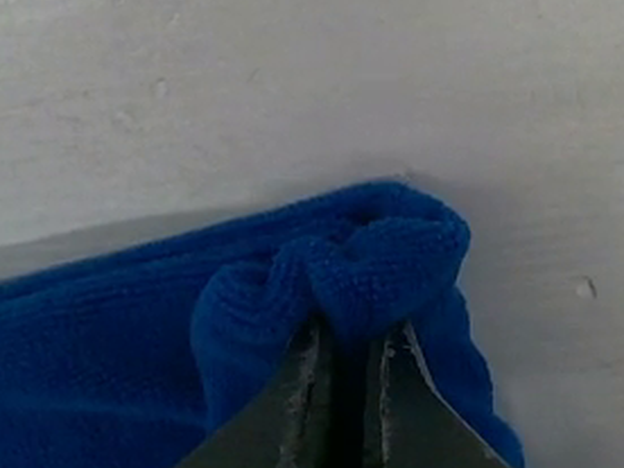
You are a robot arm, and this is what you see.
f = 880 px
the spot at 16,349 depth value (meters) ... 0.163
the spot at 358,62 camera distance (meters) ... 0.153
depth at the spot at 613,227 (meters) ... 0.158
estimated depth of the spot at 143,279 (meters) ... 0.157
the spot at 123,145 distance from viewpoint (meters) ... 0.161
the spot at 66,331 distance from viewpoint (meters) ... 0.161
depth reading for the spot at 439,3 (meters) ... 0.149
